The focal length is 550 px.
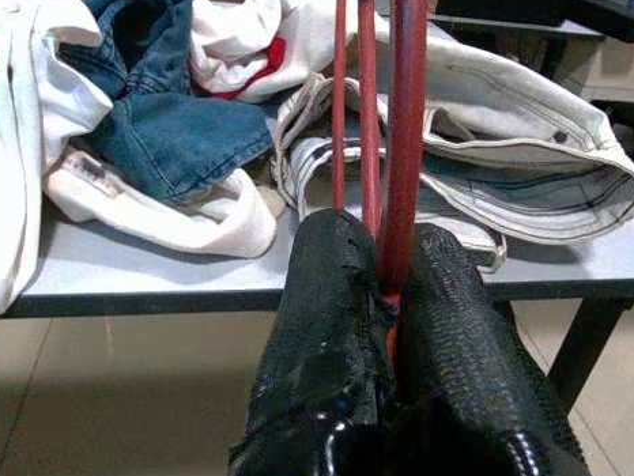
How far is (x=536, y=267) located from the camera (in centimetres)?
35.8

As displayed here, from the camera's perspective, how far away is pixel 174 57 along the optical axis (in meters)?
0.369

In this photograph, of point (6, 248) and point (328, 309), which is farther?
point (6, 248)

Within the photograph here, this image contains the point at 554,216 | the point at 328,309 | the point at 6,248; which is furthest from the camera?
the point at 554,216

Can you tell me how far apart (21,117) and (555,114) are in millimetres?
341

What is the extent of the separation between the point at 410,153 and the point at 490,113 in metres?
0.361

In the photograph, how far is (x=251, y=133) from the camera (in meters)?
0.347

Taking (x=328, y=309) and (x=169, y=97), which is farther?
(x=169, y=97)

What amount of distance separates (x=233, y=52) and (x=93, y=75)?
0.523 ft

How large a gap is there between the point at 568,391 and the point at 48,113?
0.468m

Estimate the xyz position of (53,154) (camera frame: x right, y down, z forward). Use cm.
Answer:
(-14.5, -4.6, 30.6)

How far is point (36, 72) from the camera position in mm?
286

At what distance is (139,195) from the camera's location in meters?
0.324

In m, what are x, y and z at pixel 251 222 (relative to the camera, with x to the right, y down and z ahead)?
(-0.037, -0.009, 0.312)

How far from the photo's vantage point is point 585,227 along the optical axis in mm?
341

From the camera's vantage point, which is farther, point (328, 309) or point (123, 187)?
point (123, 187)

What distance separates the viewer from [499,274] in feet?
1.133

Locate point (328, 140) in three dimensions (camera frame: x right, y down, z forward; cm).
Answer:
(0.7, -6.2, 35.1)

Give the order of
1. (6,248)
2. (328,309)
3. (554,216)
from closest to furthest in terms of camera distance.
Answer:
(328,309), (6,248), (554,216)

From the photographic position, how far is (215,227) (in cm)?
31.1

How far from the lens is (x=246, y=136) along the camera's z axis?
1.131ft

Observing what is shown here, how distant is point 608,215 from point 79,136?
32.7 centimetres

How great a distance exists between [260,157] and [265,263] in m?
0.081
